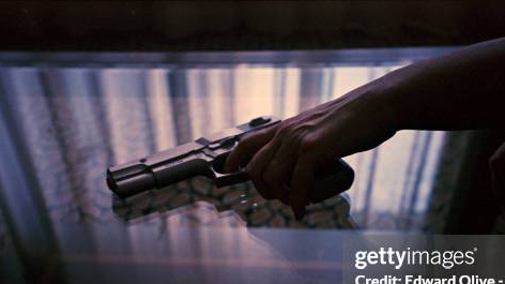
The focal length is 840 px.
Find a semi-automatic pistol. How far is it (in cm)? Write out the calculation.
Location: (213, 165)
Edge pixels: (106, 172), (348, 165)
Apparent size = √((348 - 106)² + (172 - 165)²) = 242 px
Real size ≈ 20.0 cm
Distance from the camera = focal length · real size / apparent size = 840 · 20.0 / 242 = 69.4 cm
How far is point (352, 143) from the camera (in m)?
0.698
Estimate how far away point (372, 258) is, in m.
0.633
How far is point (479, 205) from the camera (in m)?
0.668
